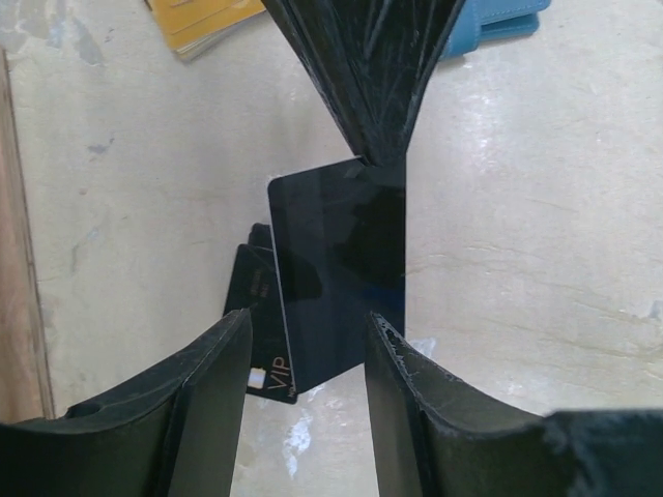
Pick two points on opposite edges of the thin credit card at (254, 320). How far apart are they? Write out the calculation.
Physical size ≈ 9.0 cm
Edge pixels: (242, 244), (267, 397)
Apparent size = √((267 - 242)² + (397 - 244)²) = 155 px
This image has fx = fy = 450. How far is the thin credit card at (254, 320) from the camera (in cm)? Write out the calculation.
Distance = focal length · physical size / apparent size = 450 · 9.0 / 155 = 26.1 cm
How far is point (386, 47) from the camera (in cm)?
12.6
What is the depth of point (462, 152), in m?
0.269
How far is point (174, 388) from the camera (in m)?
0.084
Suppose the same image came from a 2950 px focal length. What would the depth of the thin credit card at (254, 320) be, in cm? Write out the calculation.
Distance = focal length · physical size / apparent size = 2950 · 9.0 / 155 = 171.3 cm
